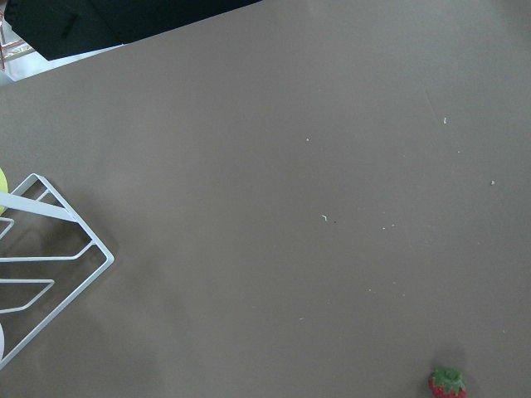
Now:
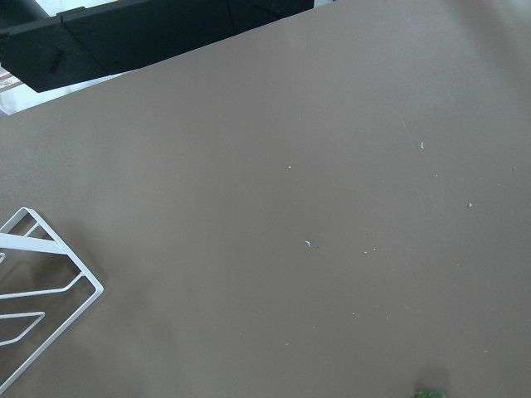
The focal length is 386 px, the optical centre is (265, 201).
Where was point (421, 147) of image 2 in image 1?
[444, 122]
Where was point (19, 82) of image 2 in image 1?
[30, 50]
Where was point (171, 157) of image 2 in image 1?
[185, 126]
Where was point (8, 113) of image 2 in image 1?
[16, 79]
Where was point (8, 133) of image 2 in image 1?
[19, 99]
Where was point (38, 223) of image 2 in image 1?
[48, 190]
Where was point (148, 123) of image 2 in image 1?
[162, 92]
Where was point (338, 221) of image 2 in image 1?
[357, 196]
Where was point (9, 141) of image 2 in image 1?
[19, 106]
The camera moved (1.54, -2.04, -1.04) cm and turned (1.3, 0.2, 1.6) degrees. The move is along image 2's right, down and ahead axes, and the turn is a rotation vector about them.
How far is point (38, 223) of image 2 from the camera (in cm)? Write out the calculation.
Match in image 1: (48, 190)
Lens distortion: small
Without the rotation = (48, 190) rotated by (-1.3, -0.2, -1.6) degrees = (46, 205)
Shift in y = 205 - 223 = -18 px
Pixels from centre = 205 - 201 = 4 px
Depth = (focal length * move down - pixels from centre * move ahead) / shift = (386 * (-2.04) - 4 * (-1.04)) / (-18) = (-787.44 - (-4.16)) / (-18) = -783.28 / (-18) = 43.5 cm
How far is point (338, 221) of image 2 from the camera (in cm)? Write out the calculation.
Match in image 1: (357, 196)
Lens distortion: small
Without the rotation = (357, 196) rotated by (-1.3, -0.2, -1.6) degrees = (356, 202)
Shift in y = 202 - 221 = -19 px
Pixels from centre = 202 - 201 = 1 px
Depth = (focal length * move down - pixels from centre * move ahead) / shift = (386 * (-2.04) - 1 * (-1.04)) / (-19) = (-787.44 - (-1.04)) / (-19) = -786.4 / (-19) = 41.4 cm
